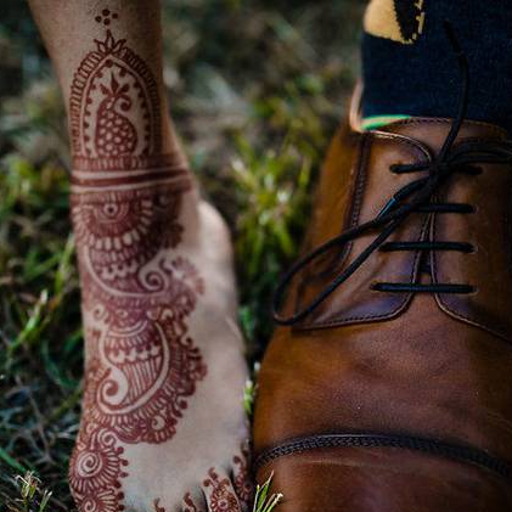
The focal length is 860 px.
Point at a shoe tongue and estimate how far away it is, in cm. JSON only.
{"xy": [440, 130], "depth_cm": 38.2}
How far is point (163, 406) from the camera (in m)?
0.385
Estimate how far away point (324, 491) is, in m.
0.340
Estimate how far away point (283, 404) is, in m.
0.372
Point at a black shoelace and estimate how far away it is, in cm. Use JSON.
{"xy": [427, 204], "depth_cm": 37.4}
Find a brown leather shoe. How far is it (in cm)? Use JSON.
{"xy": [404, 395], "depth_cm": 35.3}
